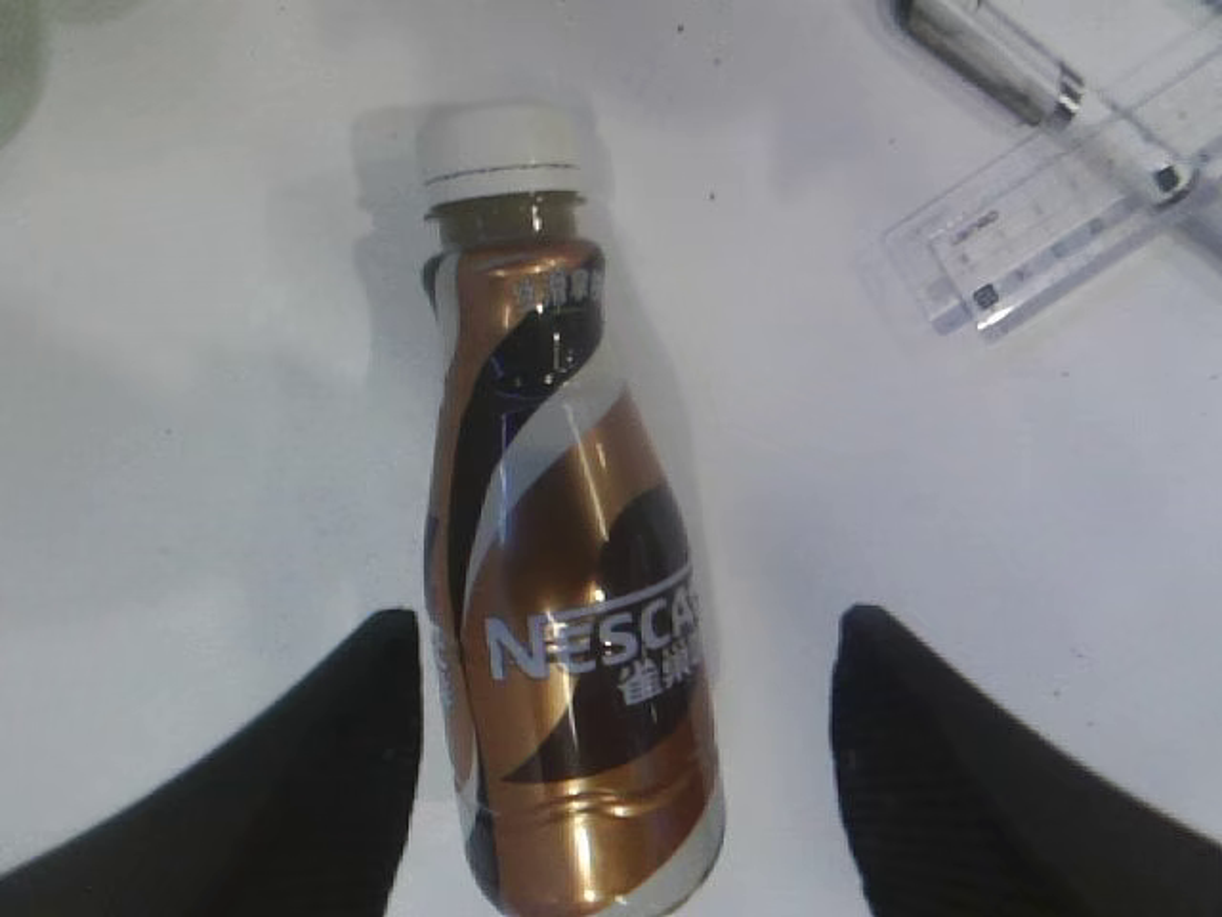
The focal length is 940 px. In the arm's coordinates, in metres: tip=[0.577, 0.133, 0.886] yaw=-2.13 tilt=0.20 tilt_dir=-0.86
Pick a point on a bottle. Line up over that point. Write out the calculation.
Bottle: at (558, 562)
Where the gripper would land: (607, 542)
Gap right in the image ≈ -0.010 m
Gap up in the image ≈ -0.004 m
Image right, in the arm's axes = (cos(yaw), sin(yaw)) = (cos(-2.13), sin(-2.13)) = (-0.531, -0.848)
Image up, in the arm's axes = (-sin(yaw), cos(yaw)) = (0.848, -0.531)
Move = gap right × image right + gap up × image up = -0.010 × (-0.531, -0.848) + (-0.004) × (0.848, -0.531) = (0.002, 0.011) m
New position = tip + move = (0.577, 0.133) + (0.002, 0.011) = (0.579, 0.144) m
Distance to move = √(0.002² + 0.011²) = 0.011 m
Lined up already (within 0.02 m)? 0.011 < 0.02, so yes
